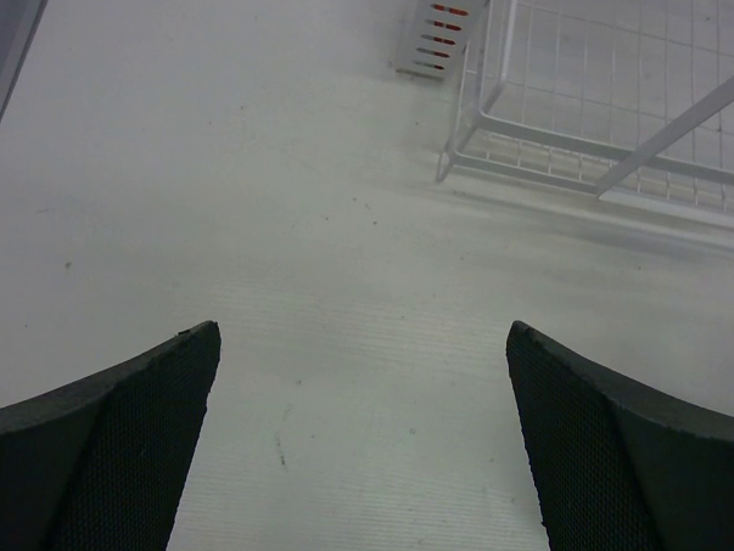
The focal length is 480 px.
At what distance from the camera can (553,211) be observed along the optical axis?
411mm

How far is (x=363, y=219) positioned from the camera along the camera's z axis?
0.389 m

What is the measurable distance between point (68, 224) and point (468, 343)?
31.9cm

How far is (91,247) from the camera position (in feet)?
1.185

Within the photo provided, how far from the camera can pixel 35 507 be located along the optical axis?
0.251ft

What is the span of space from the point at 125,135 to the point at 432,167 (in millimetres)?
252

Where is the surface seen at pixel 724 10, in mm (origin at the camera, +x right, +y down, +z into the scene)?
(381, -282, 487)

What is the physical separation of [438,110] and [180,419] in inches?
14.49

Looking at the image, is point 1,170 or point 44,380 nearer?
point 44,380

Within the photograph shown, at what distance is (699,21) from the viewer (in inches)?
18.92

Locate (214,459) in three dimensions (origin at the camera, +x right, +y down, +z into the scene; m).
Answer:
(-0.106, 0.128, 0.333)

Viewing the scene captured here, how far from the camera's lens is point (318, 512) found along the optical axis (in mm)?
331

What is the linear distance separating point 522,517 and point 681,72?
1.474 ft

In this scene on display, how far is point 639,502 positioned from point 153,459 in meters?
0.101

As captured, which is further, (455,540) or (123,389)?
(455,540)

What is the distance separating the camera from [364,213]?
15.39 inches

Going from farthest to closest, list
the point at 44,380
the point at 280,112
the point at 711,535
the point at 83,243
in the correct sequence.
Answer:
the point at 280,112
the point at 83,243
the point at 44,380
the point at 711,535

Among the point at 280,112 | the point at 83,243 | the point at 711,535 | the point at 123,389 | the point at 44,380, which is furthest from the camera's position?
the point at 280,112

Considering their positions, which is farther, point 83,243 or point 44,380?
point 83,243

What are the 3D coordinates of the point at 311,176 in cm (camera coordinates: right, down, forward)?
(-4.6, -8.1, 39.4)

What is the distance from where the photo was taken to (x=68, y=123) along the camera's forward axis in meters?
0.384

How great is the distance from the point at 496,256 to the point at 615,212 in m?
0.124

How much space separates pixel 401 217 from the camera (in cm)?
39.4
